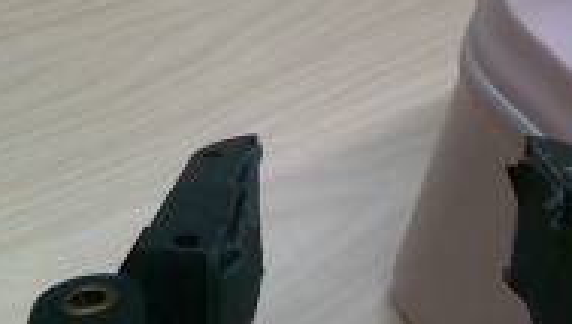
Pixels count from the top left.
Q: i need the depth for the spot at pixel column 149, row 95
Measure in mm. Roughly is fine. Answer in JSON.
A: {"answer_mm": 314}
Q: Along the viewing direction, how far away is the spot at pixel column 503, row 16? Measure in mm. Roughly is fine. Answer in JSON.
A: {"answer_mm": 149}
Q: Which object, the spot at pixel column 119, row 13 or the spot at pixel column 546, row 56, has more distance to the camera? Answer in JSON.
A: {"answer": "spot at pixel column 119, row 13"}
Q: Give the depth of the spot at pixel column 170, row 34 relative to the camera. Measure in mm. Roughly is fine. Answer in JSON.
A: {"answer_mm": 340}
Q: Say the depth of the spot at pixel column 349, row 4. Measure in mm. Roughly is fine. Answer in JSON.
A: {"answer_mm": 363}
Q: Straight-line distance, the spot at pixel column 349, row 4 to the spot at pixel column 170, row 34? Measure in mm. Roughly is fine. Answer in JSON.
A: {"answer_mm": 99}
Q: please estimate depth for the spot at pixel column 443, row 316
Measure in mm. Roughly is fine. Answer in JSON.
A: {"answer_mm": 220}
